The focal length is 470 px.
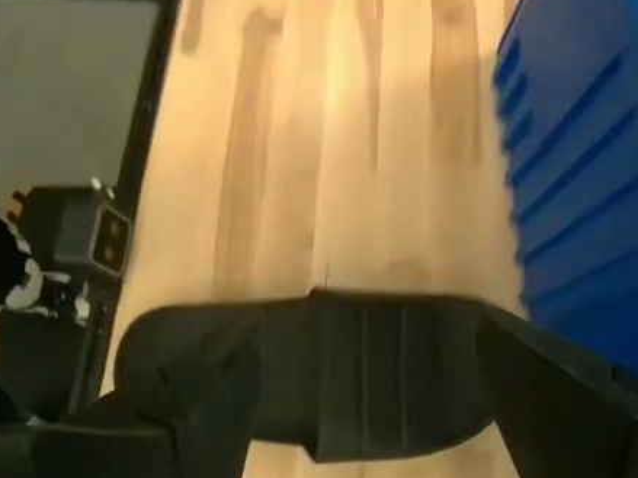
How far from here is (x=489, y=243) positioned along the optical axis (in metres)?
0.36

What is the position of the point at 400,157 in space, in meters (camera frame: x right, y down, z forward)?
(0.068, -0.067, 0.389)

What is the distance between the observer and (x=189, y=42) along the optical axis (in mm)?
434

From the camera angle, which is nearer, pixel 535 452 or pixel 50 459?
pixel 50 459

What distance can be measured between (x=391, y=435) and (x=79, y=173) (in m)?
1.21

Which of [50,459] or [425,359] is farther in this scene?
[425,359]

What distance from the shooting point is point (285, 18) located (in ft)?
1.45

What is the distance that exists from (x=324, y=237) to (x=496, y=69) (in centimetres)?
20.8

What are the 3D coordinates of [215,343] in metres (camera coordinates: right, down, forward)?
(-0.018, 0.018, 0.084)

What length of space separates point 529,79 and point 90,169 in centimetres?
118.6

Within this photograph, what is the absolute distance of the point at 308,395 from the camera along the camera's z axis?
29.8cm

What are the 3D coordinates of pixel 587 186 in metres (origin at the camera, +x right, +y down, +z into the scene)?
(0.144, -0.028, 0.247)

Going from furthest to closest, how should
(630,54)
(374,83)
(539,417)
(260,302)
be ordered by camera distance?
(374,83)
(260,302)
(630,54)
(539,417)

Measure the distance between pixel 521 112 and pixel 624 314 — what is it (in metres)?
0.18

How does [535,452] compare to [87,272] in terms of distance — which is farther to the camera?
[87,272]

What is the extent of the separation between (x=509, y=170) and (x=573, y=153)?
4.20 inches

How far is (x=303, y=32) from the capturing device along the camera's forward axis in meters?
0.43

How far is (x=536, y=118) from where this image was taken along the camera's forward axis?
311 mm

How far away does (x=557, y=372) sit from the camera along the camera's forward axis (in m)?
0.07

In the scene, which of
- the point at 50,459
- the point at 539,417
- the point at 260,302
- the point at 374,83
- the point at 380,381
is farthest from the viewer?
the point at 374,83

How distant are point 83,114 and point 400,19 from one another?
113.8 centimetres

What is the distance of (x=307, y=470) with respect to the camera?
31.7 cm

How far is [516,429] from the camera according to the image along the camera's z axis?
3.46 inches
